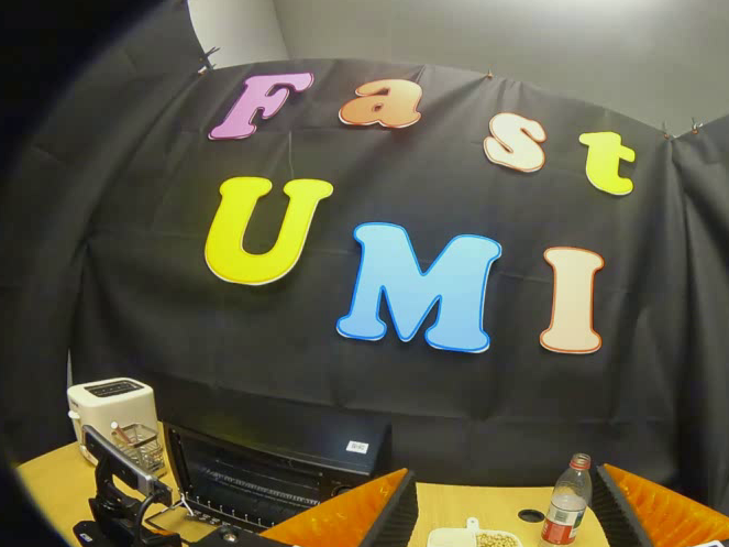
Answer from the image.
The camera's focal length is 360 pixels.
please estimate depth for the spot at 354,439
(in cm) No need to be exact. Approx. 46 cm.
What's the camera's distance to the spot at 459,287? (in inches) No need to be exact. Approx. 29 in.
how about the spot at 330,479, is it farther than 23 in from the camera No.
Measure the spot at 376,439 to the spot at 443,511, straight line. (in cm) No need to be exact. Approx. 22 cm.
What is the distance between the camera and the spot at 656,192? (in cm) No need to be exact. Approx. 76 cm.
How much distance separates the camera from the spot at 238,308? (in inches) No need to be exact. Approx. 31 in.
